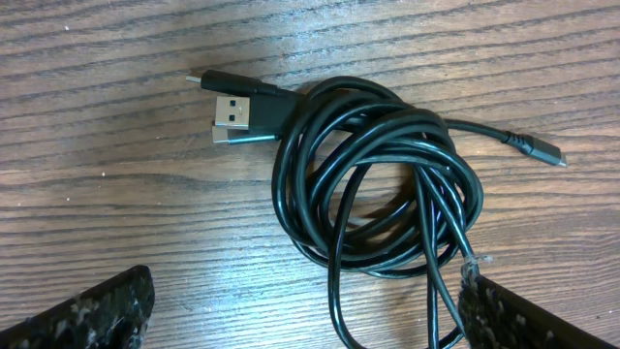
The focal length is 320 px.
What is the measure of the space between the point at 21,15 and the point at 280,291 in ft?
0.534

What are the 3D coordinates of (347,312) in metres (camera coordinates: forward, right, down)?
(0.187, 0.022, 0.082)

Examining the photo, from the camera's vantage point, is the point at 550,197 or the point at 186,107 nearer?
the point at 186,107

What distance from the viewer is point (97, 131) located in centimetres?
13.2

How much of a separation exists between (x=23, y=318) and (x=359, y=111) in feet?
0.611

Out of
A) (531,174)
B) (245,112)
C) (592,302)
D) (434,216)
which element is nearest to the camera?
(245,112)

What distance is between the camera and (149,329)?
0.545 ft

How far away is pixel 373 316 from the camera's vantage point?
0.629 ft

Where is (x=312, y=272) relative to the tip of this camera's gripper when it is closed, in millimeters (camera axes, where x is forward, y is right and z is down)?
(78, 2, 20)

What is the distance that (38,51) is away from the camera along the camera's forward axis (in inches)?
4.70

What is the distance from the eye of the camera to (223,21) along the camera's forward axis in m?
0.128

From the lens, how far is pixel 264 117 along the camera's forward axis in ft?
0.397

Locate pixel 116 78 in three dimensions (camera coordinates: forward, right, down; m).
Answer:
(0.127, -0.079, -0.040)

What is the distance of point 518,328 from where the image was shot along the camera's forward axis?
0.230 feet

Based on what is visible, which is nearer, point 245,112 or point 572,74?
point 245,112

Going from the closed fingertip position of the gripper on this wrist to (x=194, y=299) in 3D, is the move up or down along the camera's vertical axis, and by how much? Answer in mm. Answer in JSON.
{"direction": "down", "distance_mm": 32}

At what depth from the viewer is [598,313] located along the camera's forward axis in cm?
23.0

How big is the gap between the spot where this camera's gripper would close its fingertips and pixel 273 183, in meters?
0.042

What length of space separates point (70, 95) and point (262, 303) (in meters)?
0.134

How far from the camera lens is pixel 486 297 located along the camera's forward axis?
82 millimetres

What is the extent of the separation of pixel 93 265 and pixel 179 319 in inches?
2.03

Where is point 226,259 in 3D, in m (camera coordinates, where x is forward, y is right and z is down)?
(0.161, -0.044, 0.043)

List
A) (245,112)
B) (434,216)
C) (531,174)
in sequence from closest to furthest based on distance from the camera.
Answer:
(245,112)
(434,216)
(531,174)

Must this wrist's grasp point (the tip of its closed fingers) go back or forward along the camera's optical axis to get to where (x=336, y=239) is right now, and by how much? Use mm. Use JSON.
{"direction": "forward", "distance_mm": 30}

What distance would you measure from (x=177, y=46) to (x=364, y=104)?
79mm

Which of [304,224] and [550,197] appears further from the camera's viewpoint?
[550,197]

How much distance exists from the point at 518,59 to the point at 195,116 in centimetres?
15.9
